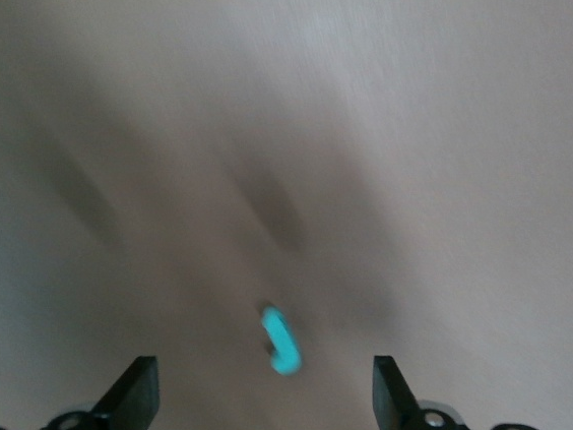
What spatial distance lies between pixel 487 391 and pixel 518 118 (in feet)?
0.480

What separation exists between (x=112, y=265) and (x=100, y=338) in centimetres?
4.5

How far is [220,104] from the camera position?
0.177 metres

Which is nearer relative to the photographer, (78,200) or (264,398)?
(78,200)

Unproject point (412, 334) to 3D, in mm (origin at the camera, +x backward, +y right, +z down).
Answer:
(-206, 67, 63)

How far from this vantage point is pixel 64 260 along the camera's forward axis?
0.665ft

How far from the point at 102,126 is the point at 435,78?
15.2 cm

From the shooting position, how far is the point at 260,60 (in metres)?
0.171

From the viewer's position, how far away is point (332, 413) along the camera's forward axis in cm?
22.2

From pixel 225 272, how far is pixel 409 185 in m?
0.100

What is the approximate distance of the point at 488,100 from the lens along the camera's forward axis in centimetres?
17.2

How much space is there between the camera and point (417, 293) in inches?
7.83

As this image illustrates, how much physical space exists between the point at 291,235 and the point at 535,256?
0.121 m

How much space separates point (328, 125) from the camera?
0.178 metres

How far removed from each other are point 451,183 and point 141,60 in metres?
0.151

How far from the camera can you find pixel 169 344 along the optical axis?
0.702 feet

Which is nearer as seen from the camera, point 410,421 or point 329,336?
point 410,421

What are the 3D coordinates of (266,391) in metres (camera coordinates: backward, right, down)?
(-0.220, -0.011, 0.099)

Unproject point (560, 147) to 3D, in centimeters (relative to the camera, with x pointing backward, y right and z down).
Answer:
(-17.6, 12.4, -3.0)

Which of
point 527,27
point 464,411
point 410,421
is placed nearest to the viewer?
point 410,421

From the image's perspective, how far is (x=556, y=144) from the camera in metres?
0.176

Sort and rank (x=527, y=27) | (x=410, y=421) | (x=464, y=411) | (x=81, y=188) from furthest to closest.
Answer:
(x=464, y=411), (x=81, y=188), (x=527, y=27), (x=410, y=421)
